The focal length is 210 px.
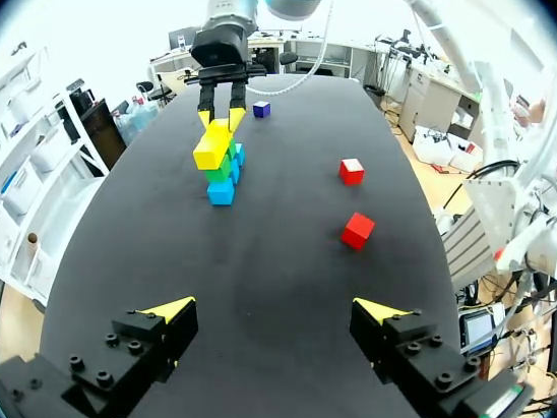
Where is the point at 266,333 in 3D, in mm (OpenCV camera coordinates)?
(-12, 133, 203)

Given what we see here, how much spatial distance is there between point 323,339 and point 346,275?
0.083 m

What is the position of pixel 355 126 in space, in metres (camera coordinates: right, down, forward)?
(0.185, -0.201, 0.468)

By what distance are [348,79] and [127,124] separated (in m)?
1.961

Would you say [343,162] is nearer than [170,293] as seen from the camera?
No

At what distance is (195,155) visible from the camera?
263 mm

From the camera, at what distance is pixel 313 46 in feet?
7.177

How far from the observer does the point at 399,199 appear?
320 millimetres

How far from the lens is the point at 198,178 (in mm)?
360

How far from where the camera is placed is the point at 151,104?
1707 millimetres

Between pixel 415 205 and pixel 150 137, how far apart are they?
2.041 feet

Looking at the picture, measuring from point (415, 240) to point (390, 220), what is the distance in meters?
0.050

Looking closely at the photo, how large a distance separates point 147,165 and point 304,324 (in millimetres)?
429

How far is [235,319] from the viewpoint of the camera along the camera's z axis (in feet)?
0.695

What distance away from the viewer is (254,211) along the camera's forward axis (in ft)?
1.016

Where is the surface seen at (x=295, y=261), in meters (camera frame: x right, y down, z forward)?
(0.021, 0.065, 0.258)

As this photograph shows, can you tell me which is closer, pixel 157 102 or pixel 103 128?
pixel 103 128

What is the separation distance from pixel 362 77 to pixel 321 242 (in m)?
3.064

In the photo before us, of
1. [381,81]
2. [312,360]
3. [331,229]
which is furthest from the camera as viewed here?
[381,81]

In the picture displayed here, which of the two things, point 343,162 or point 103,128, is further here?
point 103,128

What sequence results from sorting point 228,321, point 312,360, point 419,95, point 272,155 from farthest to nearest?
point 419,95 > point 272,155 > point 228,321 > point 312,360

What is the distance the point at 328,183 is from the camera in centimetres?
34.3

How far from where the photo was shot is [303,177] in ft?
1.157
